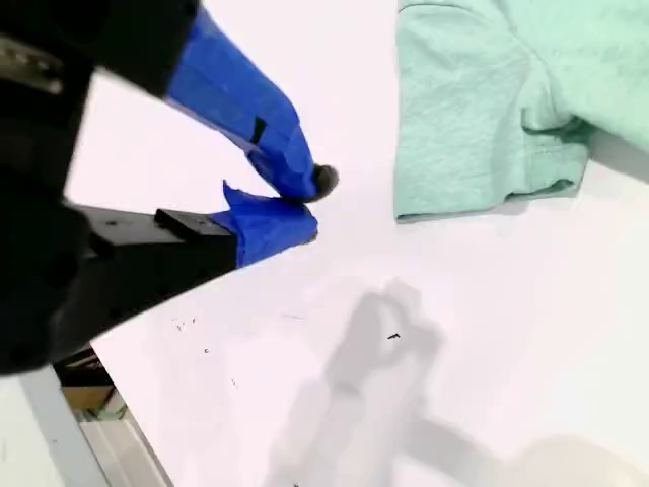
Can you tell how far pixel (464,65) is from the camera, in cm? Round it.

The depth is 16cm.

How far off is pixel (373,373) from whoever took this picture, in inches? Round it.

Approximately 7in.

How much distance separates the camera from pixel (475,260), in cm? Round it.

Pixel (475,260) sits about 16cm away.

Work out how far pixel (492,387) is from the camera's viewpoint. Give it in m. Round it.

About 0.15m from the camera.

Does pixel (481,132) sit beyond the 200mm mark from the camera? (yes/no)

No

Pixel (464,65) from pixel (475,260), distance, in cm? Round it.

approx 8cm

